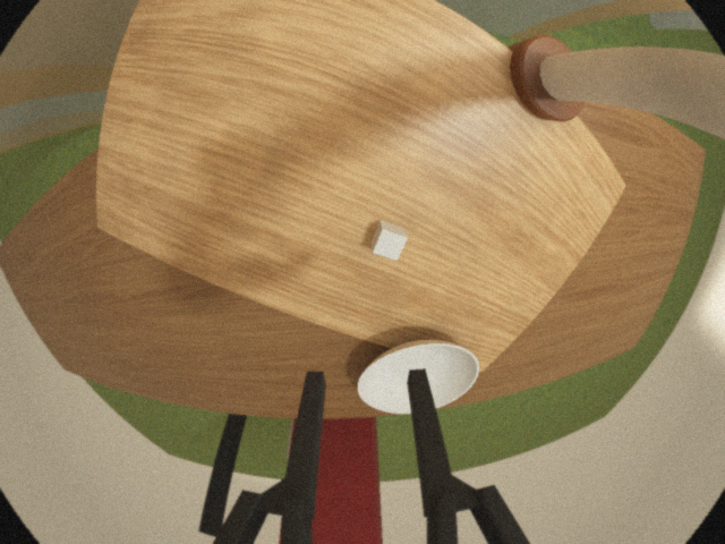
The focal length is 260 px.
the point at column 615, row 243 depth estimate ... 261 millimetres.
the block near column 389, row 240 vs the bowl near column 438, row 363 closest ... The block.
range the point at column 615, row 243 to the bowl near column 438, row 363 ... 335 millimetres.
the point at column 158, row 189 depth estimate ... 219 millimetres.
distance to the point at column 475, row 385 minus distance to the point at column 327, row 163 ... 190 millimetres.
depth at the point at column 438, row 228 ... 254 millimetres.
